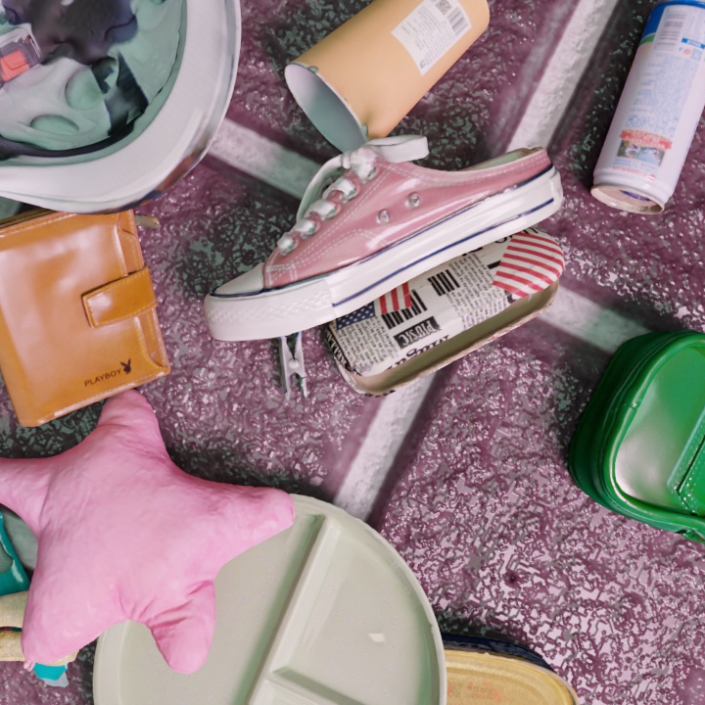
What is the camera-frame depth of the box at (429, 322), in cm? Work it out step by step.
Edges: (337, 367), (563, 254)
True span across the line of sight ≈ 16.5 cm
Span in the image = sqrt((563 - 337)^2 + (367 - 254)^2) = 253 px
Focal length ≈ 900 px
Depth = focal length * true span / span in the image = 900 * 16.5 / 253 = 58.7 cm
